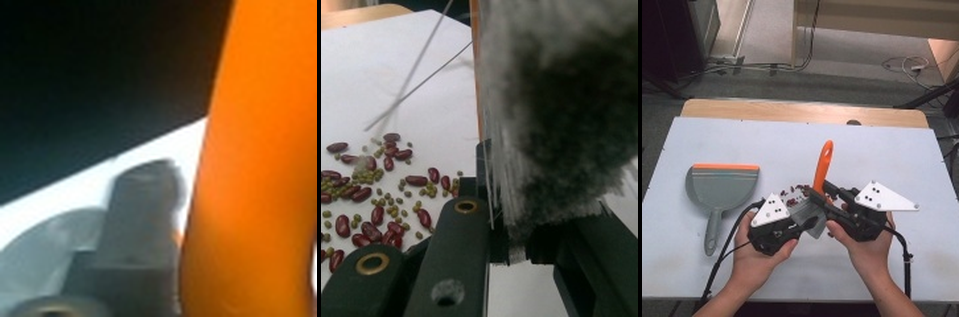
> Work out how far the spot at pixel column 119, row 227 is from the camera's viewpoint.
Approx. 3.4 inches.
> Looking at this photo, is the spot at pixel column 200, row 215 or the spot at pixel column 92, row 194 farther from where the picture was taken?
The spot at pixel column 92, row 194.
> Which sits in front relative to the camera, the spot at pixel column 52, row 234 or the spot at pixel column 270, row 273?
The spot at pixel column 270, row 273.
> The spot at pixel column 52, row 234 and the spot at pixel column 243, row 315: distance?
Approx. 14.0 inches.
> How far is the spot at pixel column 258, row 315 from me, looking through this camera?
Approx. 3.5 inches.
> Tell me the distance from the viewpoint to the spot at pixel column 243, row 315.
Approx. 3.5 inches.
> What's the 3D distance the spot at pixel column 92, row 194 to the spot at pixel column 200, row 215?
Approx. 17.2 inches.
